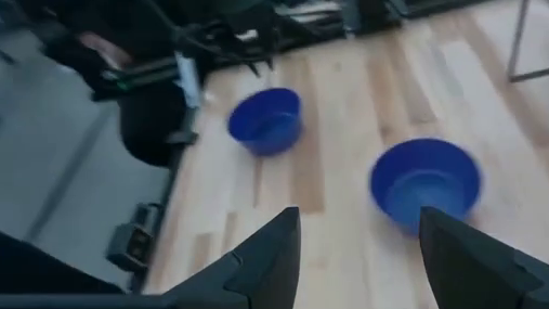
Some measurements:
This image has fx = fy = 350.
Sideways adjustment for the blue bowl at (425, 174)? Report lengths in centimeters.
10.8 centimeters to the right.

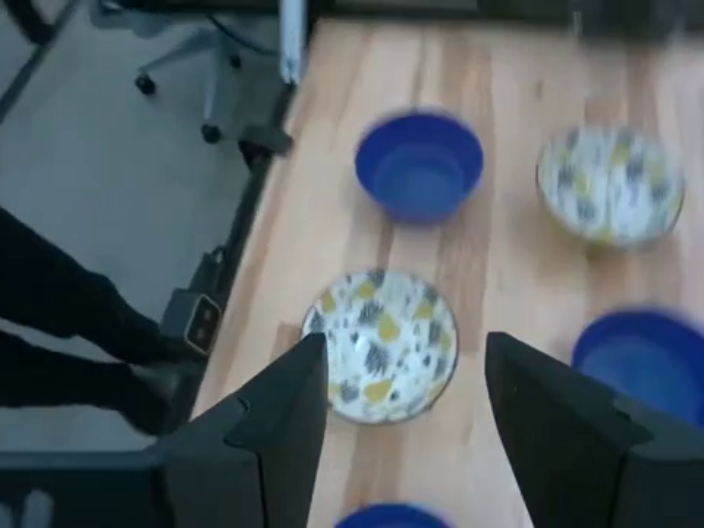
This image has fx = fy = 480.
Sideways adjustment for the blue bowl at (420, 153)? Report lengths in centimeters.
4.9 centimeters to the right.

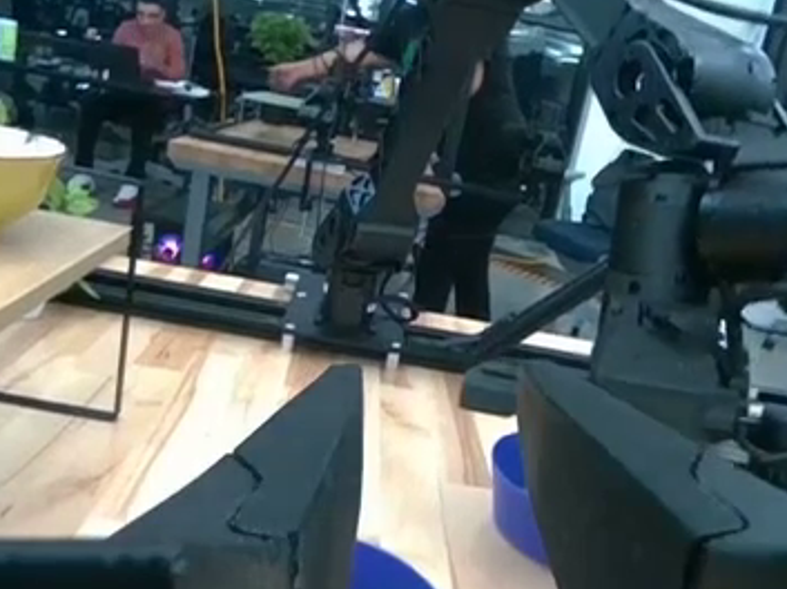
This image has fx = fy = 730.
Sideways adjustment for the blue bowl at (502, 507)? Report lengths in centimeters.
7.2 centimeters to the right.

